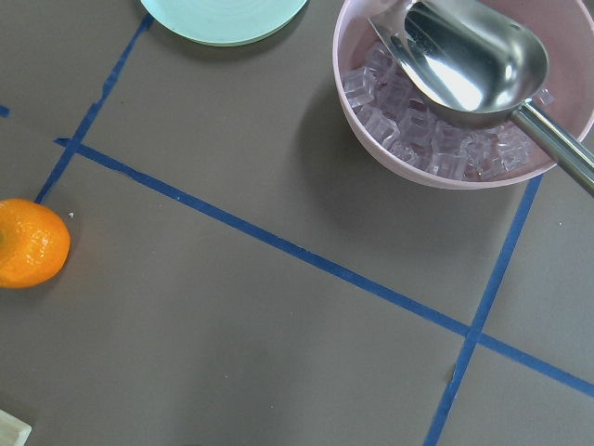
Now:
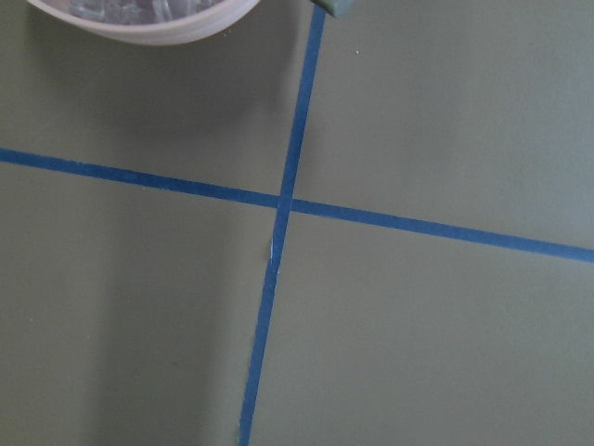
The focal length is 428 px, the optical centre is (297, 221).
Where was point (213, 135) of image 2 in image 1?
[424, 259]
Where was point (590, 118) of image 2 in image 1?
out of view
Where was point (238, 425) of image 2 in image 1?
out of view
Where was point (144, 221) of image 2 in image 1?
[347, 315]
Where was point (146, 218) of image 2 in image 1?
[349, 313]
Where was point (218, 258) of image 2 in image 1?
[404, 368]
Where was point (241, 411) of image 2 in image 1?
out of view
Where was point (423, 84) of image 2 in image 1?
out of view
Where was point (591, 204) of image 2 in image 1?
out of view
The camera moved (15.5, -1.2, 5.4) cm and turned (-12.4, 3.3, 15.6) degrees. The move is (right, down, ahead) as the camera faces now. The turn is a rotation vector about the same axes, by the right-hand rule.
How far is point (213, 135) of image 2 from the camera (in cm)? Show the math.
Match in image 1: (424, 259)
Lens distortion: small
With the camera's turn undone = (424, 259) rotated by (12.4, -3.3, -15.6) degrees = (392, 135)
Disparity in x = 392 - 213 = 179 px
Pixels from centre = 392 - 297 = 95 px
Depth = (focal length * move right - pixels from centre * move ahead) / disparity = (428 * 15.5 - 95 * 5.4) / 179 = (6634 - 513) / 179 = 6121 / 179 = 34.2 cm
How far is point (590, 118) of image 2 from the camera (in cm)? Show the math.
Match in image 1: out of view, so can't triangulate
Depth ≈ 34.9 cm
